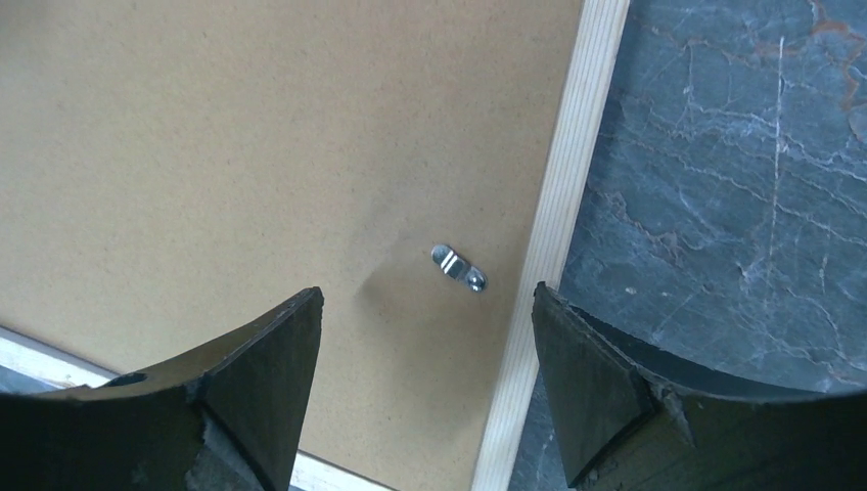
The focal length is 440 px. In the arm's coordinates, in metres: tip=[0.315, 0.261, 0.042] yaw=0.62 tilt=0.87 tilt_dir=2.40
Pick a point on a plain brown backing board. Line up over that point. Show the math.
Plain brown backing board: pixel (254, 145)
Going straight down, the gripper lands at: (443, 286)
Gap right in the image ~ -0.084 m
Gap up in the image ~ 0.059 m
Image right, in the arm's axes = (cos(yaw), sin(yaw)) = (cos(0.62), sin(0.62)) = (0.814, 0.581)
Image up, in the arm's axes = (-sin(yaw), cos(yaw)) = (-0.581, 0.814)
Move = gap right * image right + gap up * image up = -0.084 * (0.814, 0.581) + 0.059 * (-0.581, 0.814) = (-0.103, -0.001) m
Goal = tip + move = (0.315, 0.261) + (-0.103, -0.001) = (0.212, 0.260) m
Length of the move = sqrt((-0.103)**2 + (-0.001)**2) = 0.103 m
Lined up before the move (within 0.02 m)? 0.103 >= 0.02, so no
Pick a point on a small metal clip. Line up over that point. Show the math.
Small metal clip: pixel (456, 266)
Going straight down, the gripper lands at: (443, 286)
Gap right in the image ~ 0.006 m
Gap up in the image ~ 0.008 m
Image right, in the arm's axes = (cos(yaw), sin(yaw)) = (cos(0.62), sin(0.62)) = (0.814, 0.581)
Image up, in the arm's axes = (-sin(yaw), cos(yaw)) = (-0.581, 0.814)
Move = gap right * image right + gap up * image up = 0.006 * (0.814, 0.581) + 0.008 * (-0.581, 0.814) = (0.000, 0.010) m
Goal = tip + move = (0.315, 0.261) + (0.000, 0.010) = (0.315, 0.271) m
Length of the move = sqrt(0.000**2 + 0.010**2) = 0.010 m
Lined up before the move (within 0.02 m)? 0.010 < 0.02, so yes
